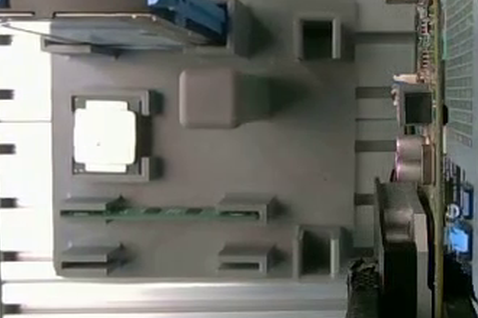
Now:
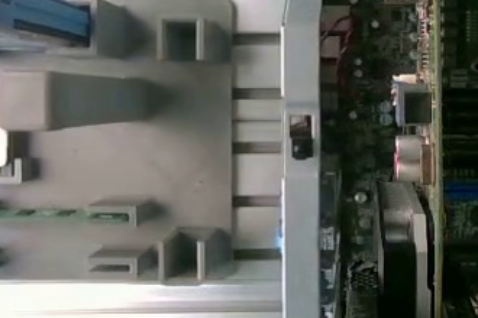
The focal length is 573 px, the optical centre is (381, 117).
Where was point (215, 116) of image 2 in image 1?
[339, 114]
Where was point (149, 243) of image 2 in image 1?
[273, 241]
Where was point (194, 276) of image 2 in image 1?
[327, 274]
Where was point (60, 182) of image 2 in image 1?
[182, 181]
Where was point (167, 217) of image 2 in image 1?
[289, 215]
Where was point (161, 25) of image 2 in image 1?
[298, 24]
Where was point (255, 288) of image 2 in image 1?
hidden
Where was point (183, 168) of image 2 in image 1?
[306, 166]
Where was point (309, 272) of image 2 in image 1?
out of view
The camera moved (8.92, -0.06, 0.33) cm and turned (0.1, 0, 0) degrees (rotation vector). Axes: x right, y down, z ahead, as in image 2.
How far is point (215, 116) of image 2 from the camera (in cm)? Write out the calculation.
Same point in image 1: (339, 114)
Lens distortion: small
Corrected for the turn = (339, 114) rotated by (-0.1, 0, 0) degrees = (339, 115)
Disparity in x = 339 - 215 = 124 px
Pixels from centre = 339 - 381 = -42 px
Depth = (focal length * move right - pixels from centre * move ahead) / disparity = (573 * 8.92 - (-42) * 0.33) / 124 = (5111.16 - (-13.86)) / 124 = 5125.02 / 124 = 41.3 cm
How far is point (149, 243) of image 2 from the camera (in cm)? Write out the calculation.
Same point in image 1: (273, 241)
Lens distortion: small
Corrected for the turn = (273, 241) rotated by (-0.1, 0, 0) degrees = (273, 242)
Disparity in x = 273 - 149 = 124 px
Pixels from centre = 273 - 381 = -108 px
Depth = (focal length * move right - pixels from centre * move ahead) / disparity = (573 * 8.92 - (-108) * 0.33) / 124 = (5111.16 - (-35.64)) / 124 = 5146.8 / 124 = 41.5 cm
